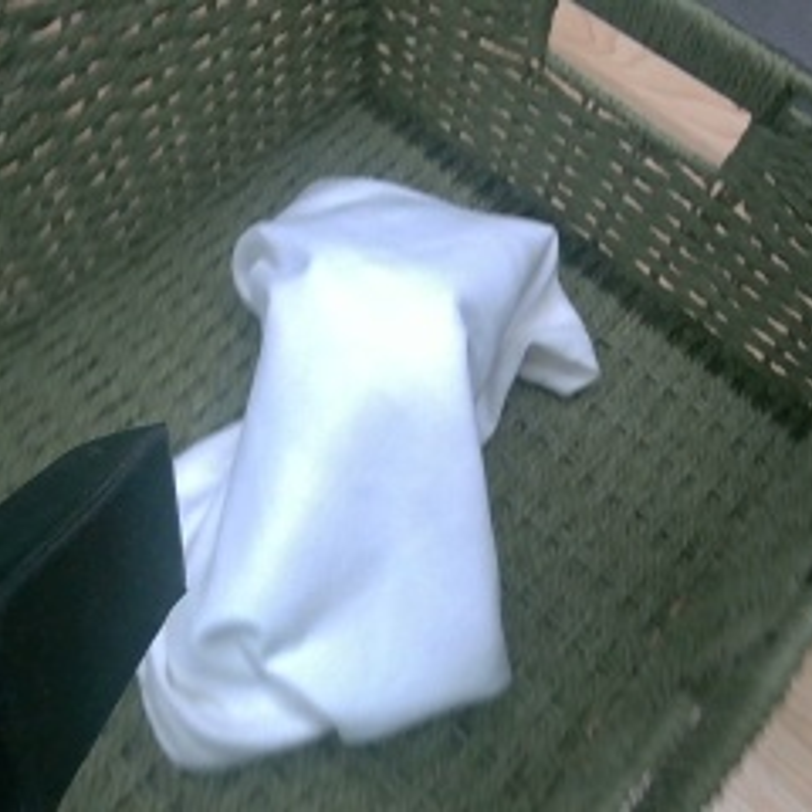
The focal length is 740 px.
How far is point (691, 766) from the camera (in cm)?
13.4
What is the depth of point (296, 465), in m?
0.197
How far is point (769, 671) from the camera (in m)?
0.136
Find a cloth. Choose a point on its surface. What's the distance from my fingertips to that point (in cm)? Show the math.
Where the fingertips would meet: at (493, 448), depth ≈ 11.2 cm
Cloth: at (380, 471), depth ≈ 20.0 cm
Forward = object depth - fingertip depth = 20.0 - 11.2 = 8.8 cm
Right of the fingertips ≈ -2.4 cm
Down from the fingertips ≈ 1.2 cm
Distance = sqrt(forward^2 + right^2 + down^2) = sqrt(8.8^2 + (-2.4)^2 + 1.2^2) = 9.2 cm
